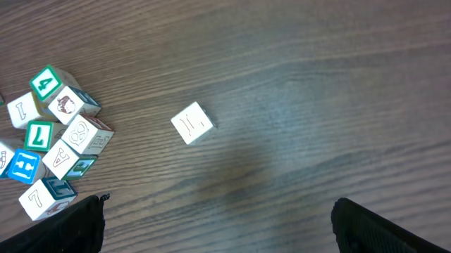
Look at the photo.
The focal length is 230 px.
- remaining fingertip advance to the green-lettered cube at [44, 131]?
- 5 in.
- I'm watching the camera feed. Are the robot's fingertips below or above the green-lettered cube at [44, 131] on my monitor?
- Below.
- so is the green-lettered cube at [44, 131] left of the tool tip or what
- Yes.
